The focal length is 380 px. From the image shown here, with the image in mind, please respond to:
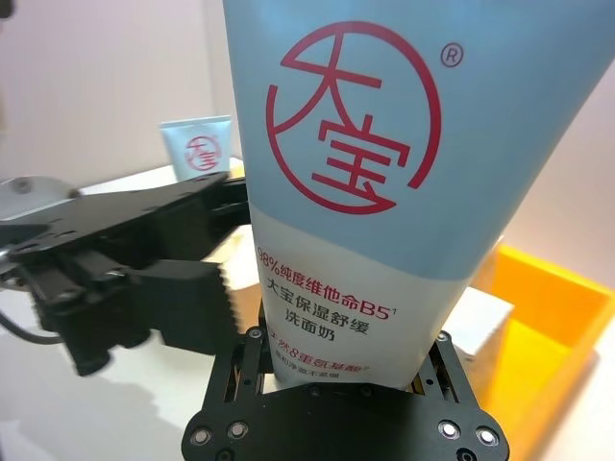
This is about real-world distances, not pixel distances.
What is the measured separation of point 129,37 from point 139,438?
2.157ft

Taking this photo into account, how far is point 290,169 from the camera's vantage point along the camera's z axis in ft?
0.267

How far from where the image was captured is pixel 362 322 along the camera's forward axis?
101mm

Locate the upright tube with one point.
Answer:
(336,144)

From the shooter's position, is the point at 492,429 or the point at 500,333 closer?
the point at 492,429

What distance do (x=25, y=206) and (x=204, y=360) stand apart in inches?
8.64

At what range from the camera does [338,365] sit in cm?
11.6

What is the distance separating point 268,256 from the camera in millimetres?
103

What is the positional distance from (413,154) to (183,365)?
0.329 meters

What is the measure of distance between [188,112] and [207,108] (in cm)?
4.5

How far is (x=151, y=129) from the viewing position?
0.758m

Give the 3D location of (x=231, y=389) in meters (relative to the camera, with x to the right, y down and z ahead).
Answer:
(-0.027, 0.056, 0.132)

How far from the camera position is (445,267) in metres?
0.086

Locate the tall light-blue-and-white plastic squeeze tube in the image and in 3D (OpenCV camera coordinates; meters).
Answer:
(356,192), at (0.010, -0.008, 0.078)

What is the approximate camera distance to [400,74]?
63mm

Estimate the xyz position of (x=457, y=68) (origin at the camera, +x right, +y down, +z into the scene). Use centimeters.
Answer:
(2.4, -2.6, 6.0)

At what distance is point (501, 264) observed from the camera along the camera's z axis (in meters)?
0.374

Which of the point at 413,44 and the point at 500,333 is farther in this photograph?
the point at 500,333

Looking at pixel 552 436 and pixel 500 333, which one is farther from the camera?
pixel 552 436
